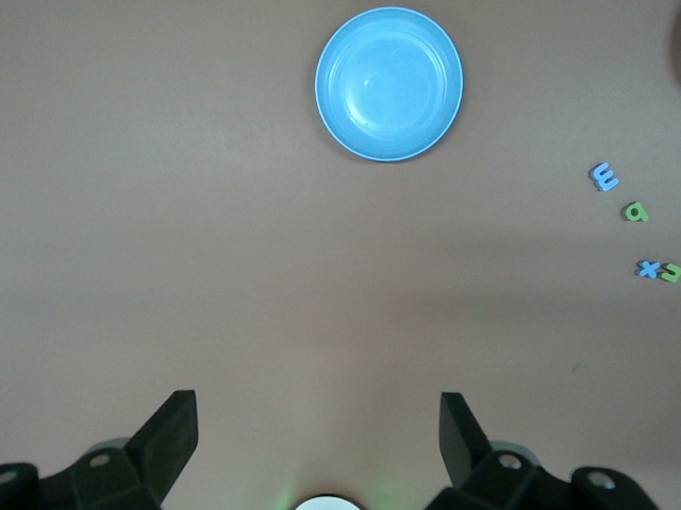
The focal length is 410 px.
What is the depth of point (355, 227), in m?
0.617
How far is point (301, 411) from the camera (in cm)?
67.5
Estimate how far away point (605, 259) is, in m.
0.608
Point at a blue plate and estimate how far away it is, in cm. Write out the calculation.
Location: (388, 80)
Edge pixels: (335, 137), (442, 30)
Apparent size = √((442 - 335)² + (137 - 30)²) = 151 px
Physical size ≈ 19.7 cm
Distance from the camera = focal length · physical size / apparent size = 410 · 19.7 / 151 = 53.5 cm
